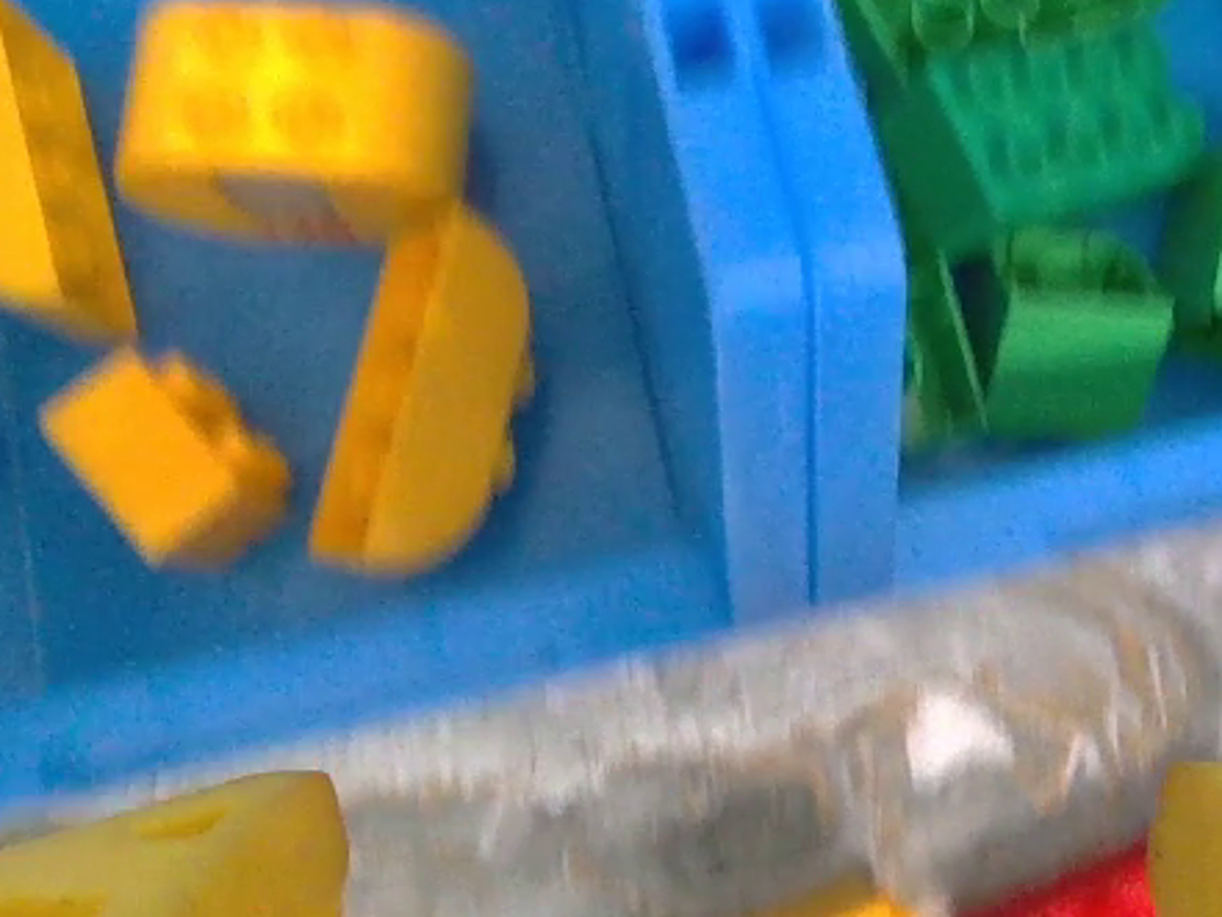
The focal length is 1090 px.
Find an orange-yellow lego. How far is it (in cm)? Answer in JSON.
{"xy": [148, 433], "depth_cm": 18.5}
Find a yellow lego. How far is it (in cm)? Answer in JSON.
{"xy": [12, 211], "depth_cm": 19.0}
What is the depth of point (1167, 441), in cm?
17.6
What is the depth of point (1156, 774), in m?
0.220
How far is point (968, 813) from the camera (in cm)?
21.6
